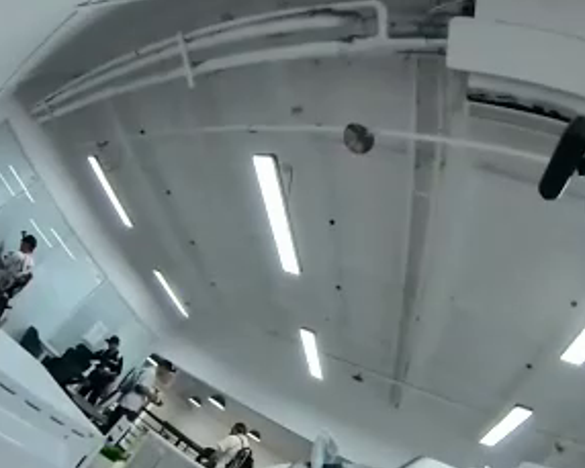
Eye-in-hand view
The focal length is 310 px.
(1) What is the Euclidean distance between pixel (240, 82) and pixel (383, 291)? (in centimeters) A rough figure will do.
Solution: 280
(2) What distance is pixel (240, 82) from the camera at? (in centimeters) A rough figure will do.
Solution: 313
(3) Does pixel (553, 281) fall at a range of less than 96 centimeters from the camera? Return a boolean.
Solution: false
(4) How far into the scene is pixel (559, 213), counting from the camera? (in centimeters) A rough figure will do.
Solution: 195
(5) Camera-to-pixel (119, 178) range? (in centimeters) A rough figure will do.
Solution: 514
